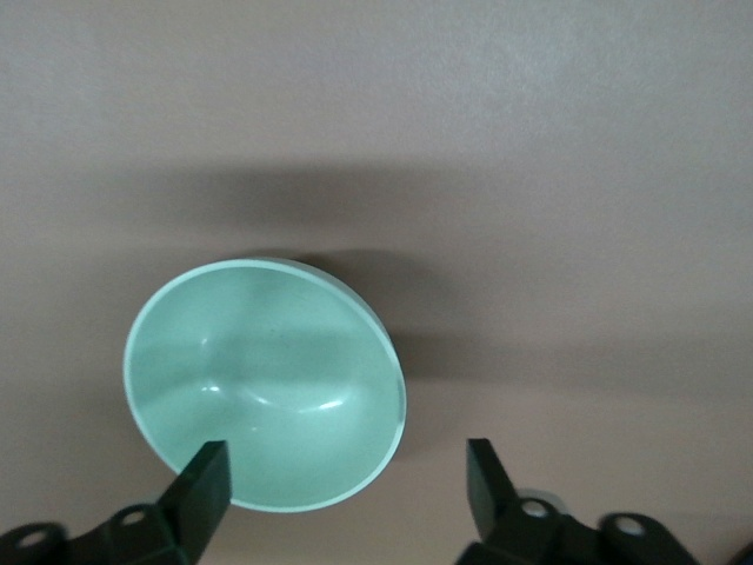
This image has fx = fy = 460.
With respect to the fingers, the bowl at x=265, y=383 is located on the left.
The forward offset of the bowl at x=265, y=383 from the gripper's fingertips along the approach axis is 105 mm.
